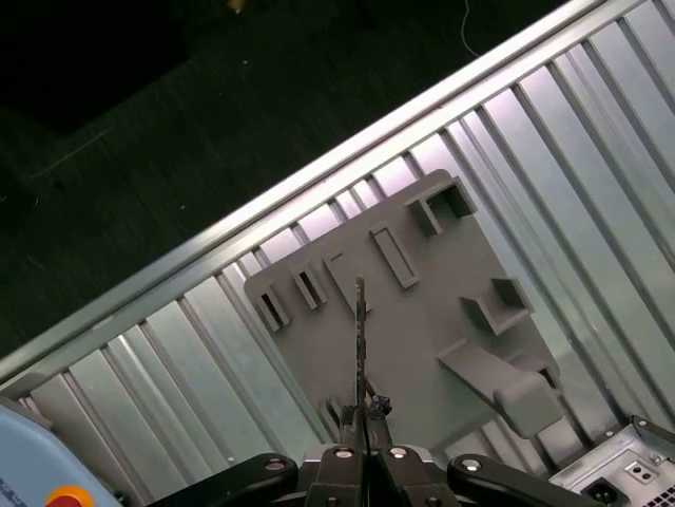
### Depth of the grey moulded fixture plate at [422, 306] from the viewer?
Measured from the camera, the grey moulded fixture plate at [422, 306] is 14.5 in away.

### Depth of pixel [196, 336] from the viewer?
Measured from the camera, pixel [196, 336] is 14.5 in away.

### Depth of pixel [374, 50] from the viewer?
Measured from the camera, pixel [374, 50] is 47.1 in away.

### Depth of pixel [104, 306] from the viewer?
Measured from the camera, pixel [104, 306] is 14.3 in away.

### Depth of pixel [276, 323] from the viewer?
Measured from the camera, pixel [276, 323] is 13.5 in away.

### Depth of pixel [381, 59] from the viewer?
Measured from the camera, pixel [381, 59] is 47.1 in away.

